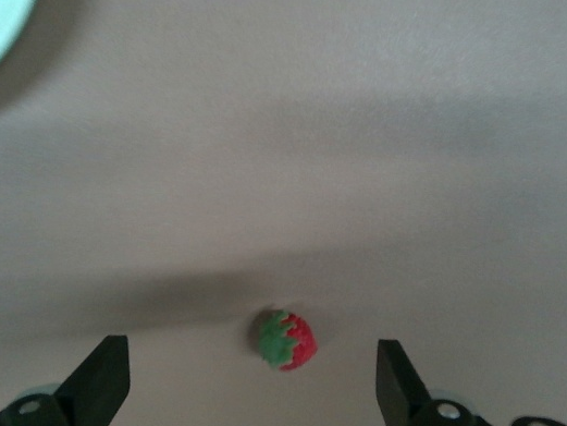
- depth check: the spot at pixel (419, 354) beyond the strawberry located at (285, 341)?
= yes
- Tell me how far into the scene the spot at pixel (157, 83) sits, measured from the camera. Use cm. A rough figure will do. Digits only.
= 21
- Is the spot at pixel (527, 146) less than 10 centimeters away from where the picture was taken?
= no
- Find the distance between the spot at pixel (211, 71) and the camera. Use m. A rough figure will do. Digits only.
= 0.21
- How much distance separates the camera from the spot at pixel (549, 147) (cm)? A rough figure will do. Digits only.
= 25
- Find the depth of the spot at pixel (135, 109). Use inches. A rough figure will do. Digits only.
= 8
